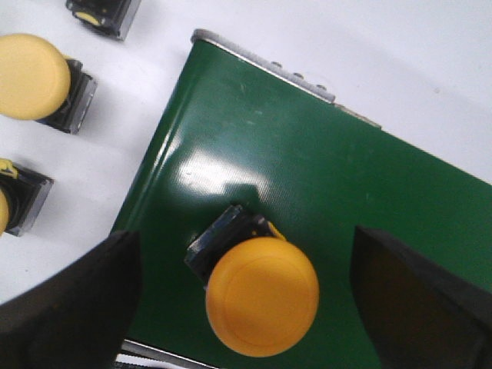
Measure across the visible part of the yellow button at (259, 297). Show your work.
Physical size ~ 3.8 cm
Opposite edges: (206, 297), (318, 297)
Apparent size = 318 - 206 = 112 px
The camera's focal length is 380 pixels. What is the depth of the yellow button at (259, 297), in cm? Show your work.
Distance from the camera = focal length * physical size / apparent size = 380 * 3.8 / 112 = 12.9 cm
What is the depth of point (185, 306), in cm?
19.1
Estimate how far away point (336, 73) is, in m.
0.277
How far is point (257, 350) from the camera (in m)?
0.125
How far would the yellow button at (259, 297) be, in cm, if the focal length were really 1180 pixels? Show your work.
Distance from the camera = focal length * physical size / apparent size = 1180 * 3.8 / 112 = 40.0 cm
